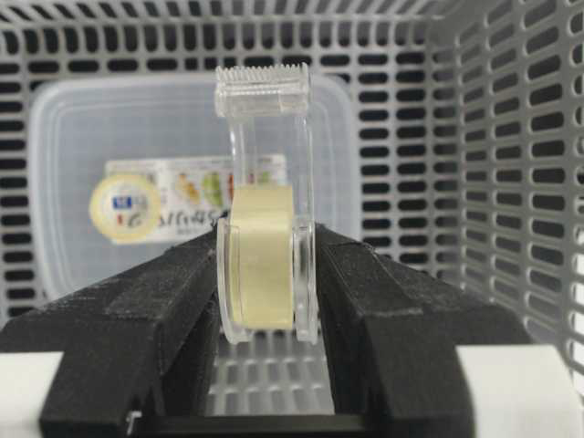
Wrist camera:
How far off is the spot at pixel (147, 153) from whoever took this picture? I need it in centimetres. Number only.
37.0
Distance from the spot at pixel (526, 137) to the shopping basket at pixel (511, 138)? I need it in centimetres. Number only. If it isn't there, say "null".
1.7
camera to the spot at pixel (555, 312) distance pls
I need it in centimetres. Number only.
35.5
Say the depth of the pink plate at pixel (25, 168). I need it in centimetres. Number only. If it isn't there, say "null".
null
Locate a lidded plastic container with one point. If it isn't there, say "null".
(81, 154)
